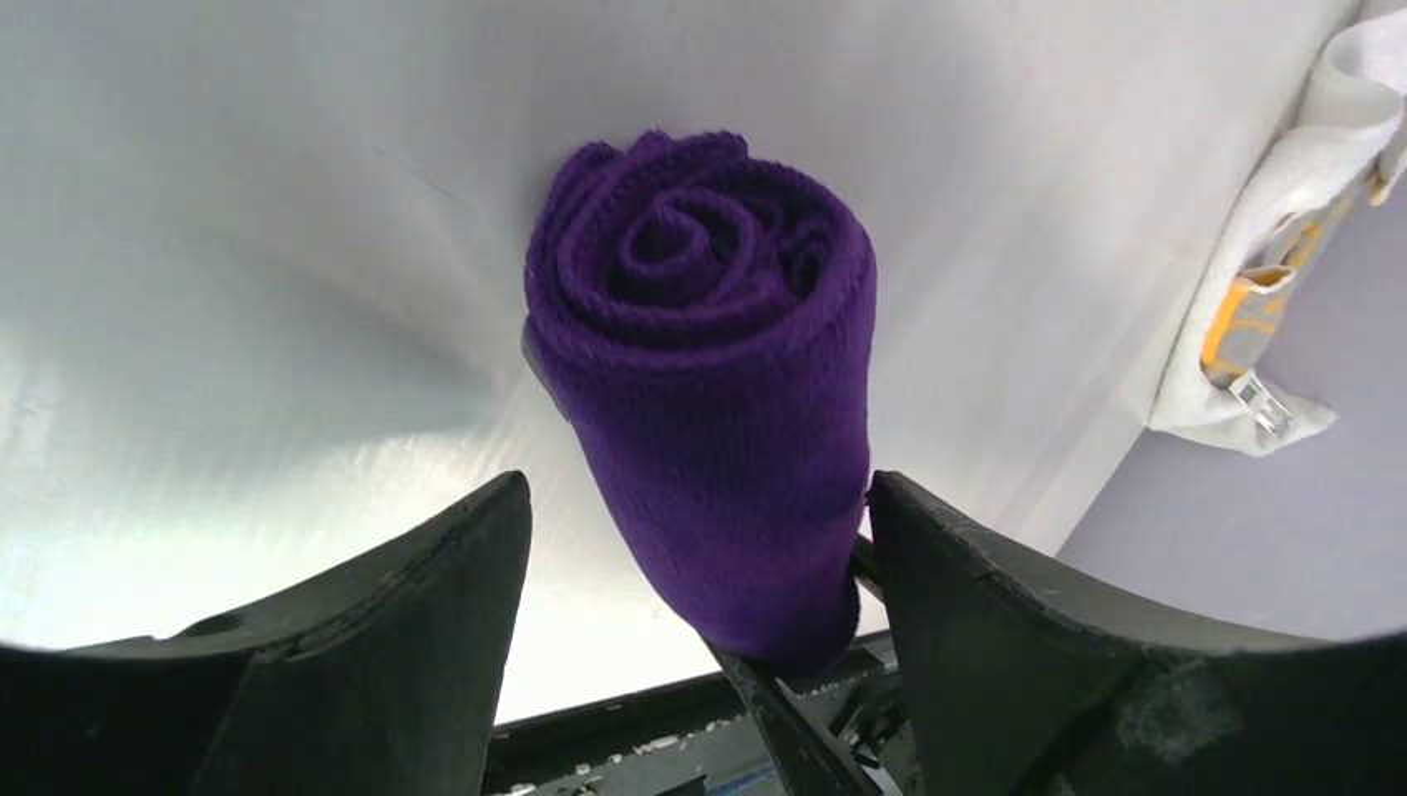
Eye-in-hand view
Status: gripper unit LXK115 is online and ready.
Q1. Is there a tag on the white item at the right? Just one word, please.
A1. Yes

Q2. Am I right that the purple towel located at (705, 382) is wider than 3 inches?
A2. No

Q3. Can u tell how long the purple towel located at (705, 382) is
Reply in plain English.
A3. It comes to about 4.2 inches.

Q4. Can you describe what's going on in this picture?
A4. A rolled purple cloth stands between two dark gripper fingers, with its spiral end facing the camera. Behind it is a smooth, pale surface with soft shadows. Off to the right lies a white cloth item with orange and grey markings and a small printed tag.

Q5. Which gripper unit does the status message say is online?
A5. The status message says gripper unit LXK115 is online.

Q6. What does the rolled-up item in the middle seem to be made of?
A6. It seems to be made of a soft, fuzzy fabric, like towel cloth.

